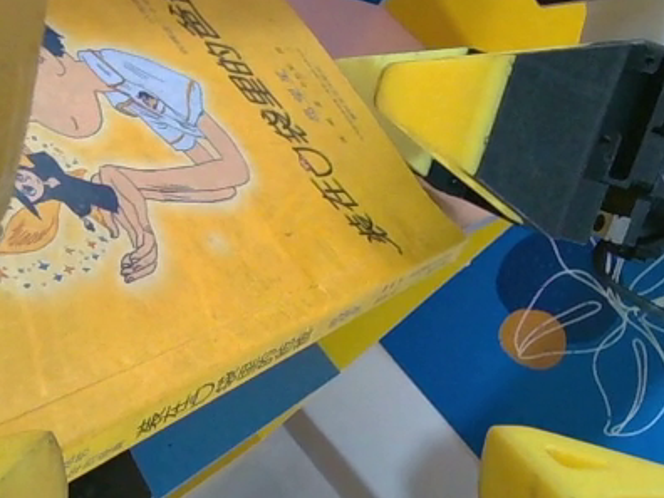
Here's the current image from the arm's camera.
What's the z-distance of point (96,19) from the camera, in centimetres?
17.8 cm
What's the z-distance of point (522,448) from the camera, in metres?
0.085 m
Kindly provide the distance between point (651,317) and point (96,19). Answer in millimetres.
572 mm
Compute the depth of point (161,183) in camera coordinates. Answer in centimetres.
15.4 cm
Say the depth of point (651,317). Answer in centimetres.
61.6 cm
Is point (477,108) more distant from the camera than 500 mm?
no
